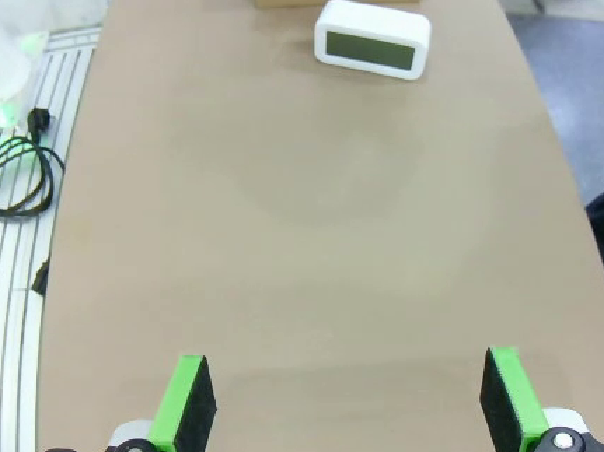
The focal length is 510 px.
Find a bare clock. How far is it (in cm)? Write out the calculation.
Location: (372, 38)
Edge pixels: (316, 27), (427, 50)
Size in pixels = √((427 − 316)² + (50 − 27)²) = 113 px
Physical size ≈ 13.5 cm
Depth = focal length × physical size ÷ size in pixels = 510 × 13.5 ÷ 113 = 60.9 cm
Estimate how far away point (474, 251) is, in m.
0.513
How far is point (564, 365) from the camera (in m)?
0.455
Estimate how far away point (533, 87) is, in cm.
63.0
